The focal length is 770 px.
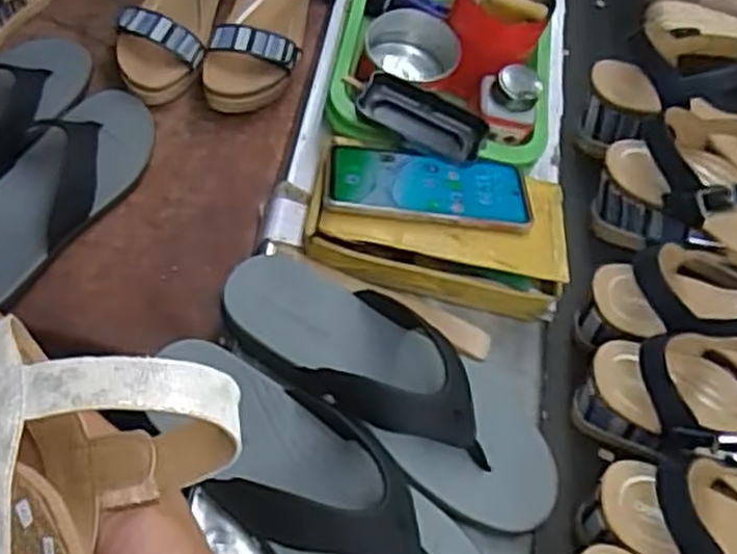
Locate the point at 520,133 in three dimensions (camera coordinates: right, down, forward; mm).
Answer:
(131, -130, 711)

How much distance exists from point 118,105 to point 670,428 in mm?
550

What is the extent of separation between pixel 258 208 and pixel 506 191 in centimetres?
22.4

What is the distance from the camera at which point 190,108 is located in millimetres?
781

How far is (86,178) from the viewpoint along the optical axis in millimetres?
659

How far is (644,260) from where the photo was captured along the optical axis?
0.62m

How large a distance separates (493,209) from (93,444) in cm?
43.0

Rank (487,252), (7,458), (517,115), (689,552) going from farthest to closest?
(517,115)
(487,252)
(689,552)
(7,458)

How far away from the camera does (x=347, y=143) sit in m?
0.69

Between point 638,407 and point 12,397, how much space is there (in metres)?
0.49

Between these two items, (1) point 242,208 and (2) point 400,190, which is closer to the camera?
(2) point 400,190

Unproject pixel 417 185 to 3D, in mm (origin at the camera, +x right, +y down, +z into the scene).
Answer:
(39, -78, 659)

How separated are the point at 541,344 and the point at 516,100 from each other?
8.19 inches

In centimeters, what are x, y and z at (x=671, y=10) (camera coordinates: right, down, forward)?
(33.4, -30.2, 91.2)

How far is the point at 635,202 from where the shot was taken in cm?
70.7

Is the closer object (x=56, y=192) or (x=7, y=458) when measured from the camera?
(x=7, y=458)

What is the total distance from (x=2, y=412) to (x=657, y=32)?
701 mm

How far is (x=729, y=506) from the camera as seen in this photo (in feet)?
1.99

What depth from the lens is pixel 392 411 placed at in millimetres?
562

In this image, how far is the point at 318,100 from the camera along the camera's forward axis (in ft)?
2.50

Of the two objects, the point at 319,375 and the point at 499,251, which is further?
the point at 499,251

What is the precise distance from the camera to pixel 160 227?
2.330ft

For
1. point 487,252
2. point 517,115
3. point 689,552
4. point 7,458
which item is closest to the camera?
point 7,458
